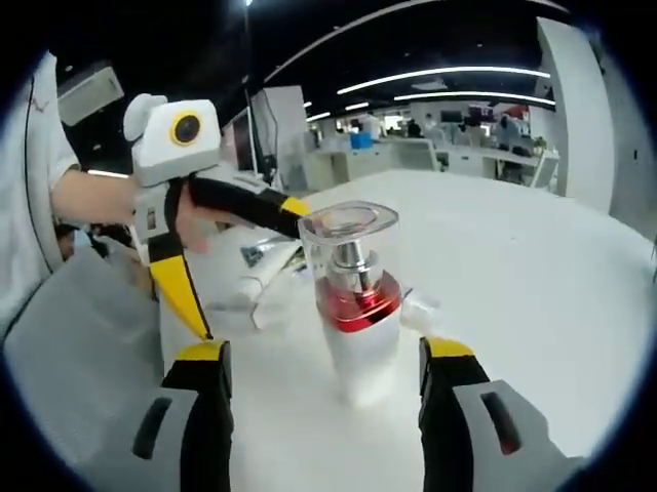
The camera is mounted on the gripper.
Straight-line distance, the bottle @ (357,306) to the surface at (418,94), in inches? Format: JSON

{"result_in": 223.1}

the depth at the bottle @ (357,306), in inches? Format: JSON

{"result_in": 3.7}

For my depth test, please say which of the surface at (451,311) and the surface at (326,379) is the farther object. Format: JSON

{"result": "surface at (451,311)"}

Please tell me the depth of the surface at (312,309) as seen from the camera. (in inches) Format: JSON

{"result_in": 11.1}

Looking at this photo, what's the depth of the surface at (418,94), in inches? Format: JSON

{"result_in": 152.0}

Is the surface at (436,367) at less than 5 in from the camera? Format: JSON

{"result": true}

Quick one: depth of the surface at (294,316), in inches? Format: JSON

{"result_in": 10.9}

